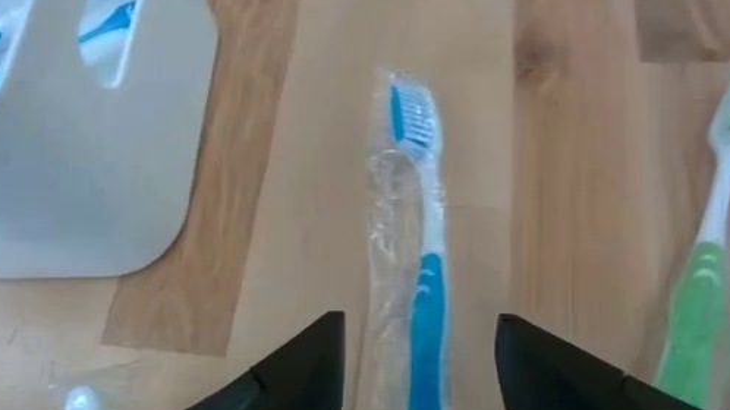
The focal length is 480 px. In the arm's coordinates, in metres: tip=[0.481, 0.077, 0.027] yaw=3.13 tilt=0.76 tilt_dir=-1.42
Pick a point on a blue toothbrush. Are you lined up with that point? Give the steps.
Blue toothbrush: pixel (418, 315)
Where the gripper would land, going straight down: (430, 357)
Error right in the picture ≈ -0.003 m
Error up in the picture ≈ 0.013 m
Picture right, in the arm's axes = (cos(yaw), sin(yaw)) = (cos(3.13), sin(3.13)) = (-1.000, 0.012)
Picture up, in the arm's axes = (-sin(yaw), cos(yaw)) = (-0.012, -1.000)
Move = error right · picture right + error up · picture up = -0.003 · (-1.000, 0.012) + 0.013 · (-0.012, -1.000) = (0.003, -0.013) m
Target = tip + move = (0.481, 0.077) + (0.003, -0.013) = (0.484, 0.064) m
Length of the move = √(0.003² + (-0.013)²) = 0.013 m
Lined up (within 0.02 m)? 0.013 < 0.02, so yes
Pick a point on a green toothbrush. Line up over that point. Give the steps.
Green toothbrush: pixel (713, 264)
Where the gripper would land, going straight down: (430, 357)
Error right in the picture ≈ 0.084 m
Error up in the picture ≈ 0.025 m
Picture right, in the arm's axes = (cos(yaw), sin(yaw)) = (cos(3.13), sin(3.13)) = (-1.000, 0.012)
Picture up, in the arm's axes = (-sin(yaw), cos(yaw)) = (-0.012, -1.000)
Move = error right · picture right + error up · picture up = 0.084 · (-1.000, 0.012) + 0.025 · (-0.012, -1.000) = (-0.084, -0.024) m
Target = tip + move = (0.481, 0.077) + (-0.084, -0.024) = (0.397, 0.053) m
Length of the move = √((-0.084)² + (-0.024)²) = 0.087 m
Lined up already (within 0.02 m)? 0.087 ≥ 0.02, so no
